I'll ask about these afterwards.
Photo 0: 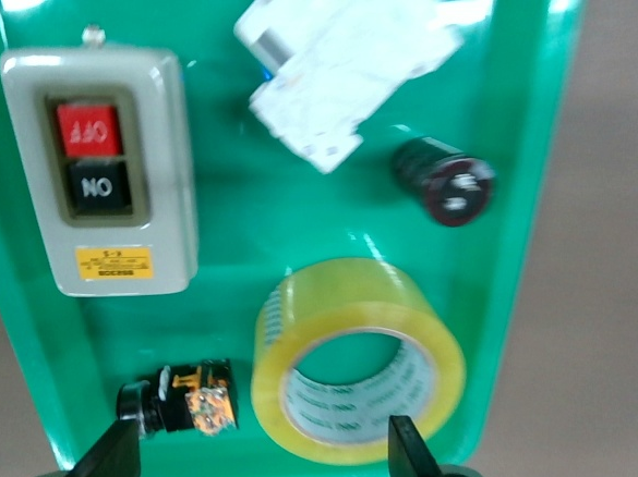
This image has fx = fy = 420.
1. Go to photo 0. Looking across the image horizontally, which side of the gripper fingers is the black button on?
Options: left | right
right
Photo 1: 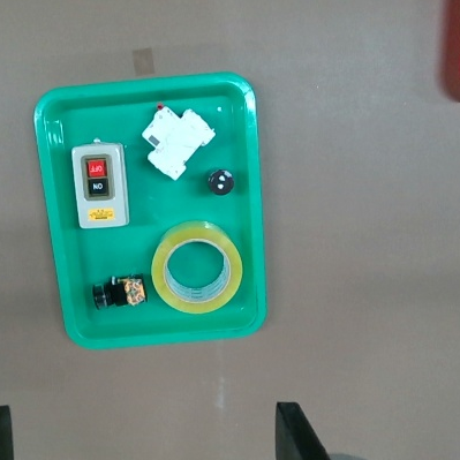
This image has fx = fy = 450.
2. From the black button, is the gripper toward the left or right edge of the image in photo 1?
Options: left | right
right
